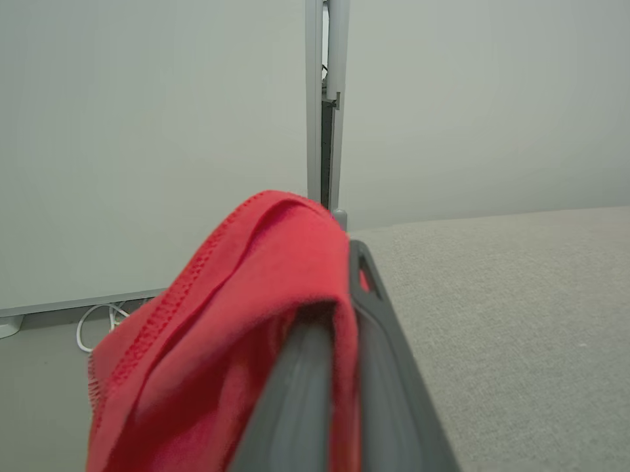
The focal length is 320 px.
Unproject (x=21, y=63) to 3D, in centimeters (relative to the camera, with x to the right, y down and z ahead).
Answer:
(-46.3, -27.3, 52.5)

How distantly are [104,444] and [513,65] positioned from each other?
86.6 cm

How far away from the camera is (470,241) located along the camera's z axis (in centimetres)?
39.8

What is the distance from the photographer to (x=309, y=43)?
0.58 meters

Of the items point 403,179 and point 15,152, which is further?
point 403,179

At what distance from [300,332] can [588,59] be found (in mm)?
987

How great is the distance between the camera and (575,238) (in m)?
0.39

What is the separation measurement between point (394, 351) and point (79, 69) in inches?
27.20

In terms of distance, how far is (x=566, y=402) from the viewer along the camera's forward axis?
20.1 cm

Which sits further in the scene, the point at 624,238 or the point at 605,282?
the point at 624,238

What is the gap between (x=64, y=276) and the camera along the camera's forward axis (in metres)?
0.72

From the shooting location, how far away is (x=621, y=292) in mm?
290

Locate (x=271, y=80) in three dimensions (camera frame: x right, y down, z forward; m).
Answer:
(-0.080, -0.289, 0.603)

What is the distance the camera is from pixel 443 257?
366 mm

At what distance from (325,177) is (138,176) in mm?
371

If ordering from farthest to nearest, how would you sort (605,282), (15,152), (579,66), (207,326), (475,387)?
(579,66) → (15,152) → (605,282) → (475,387) → (207,326)

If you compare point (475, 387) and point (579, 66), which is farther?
point (579, 66)

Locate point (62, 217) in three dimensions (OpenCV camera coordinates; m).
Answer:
(-0.487, -0.036, 0.657)

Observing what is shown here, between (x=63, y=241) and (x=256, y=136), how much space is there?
440 millimetres

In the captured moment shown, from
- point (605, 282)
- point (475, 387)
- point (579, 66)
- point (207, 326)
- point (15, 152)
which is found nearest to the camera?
point (207, 326)

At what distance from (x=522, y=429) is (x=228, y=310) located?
220 millimetres

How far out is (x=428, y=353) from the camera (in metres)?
0.25

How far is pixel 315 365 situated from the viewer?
62 millimetres
